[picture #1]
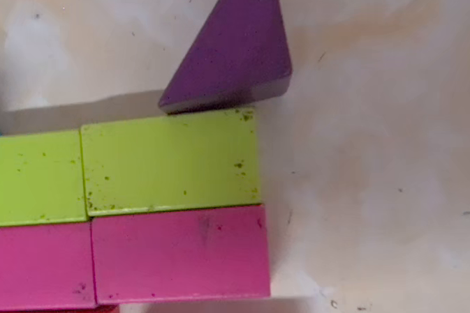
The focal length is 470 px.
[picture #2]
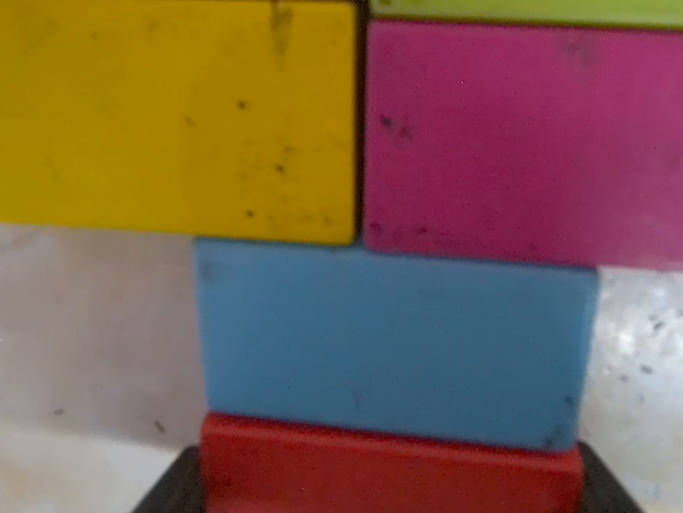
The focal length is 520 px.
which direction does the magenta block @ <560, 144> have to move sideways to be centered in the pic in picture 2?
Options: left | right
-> left
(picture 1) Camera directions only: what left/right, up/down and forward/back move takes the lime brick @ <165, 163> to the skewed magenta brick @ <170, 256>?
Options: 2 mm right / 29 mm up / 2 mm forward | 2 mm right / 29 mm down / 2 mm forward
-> 2 mm right / 29 mm down / 2 mm forward
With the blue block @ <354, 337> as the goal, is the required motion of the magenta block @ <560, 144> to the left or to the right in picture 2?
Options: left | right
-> left
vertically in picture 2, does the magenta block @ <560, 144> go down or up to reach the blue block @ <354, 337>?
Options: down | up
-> down
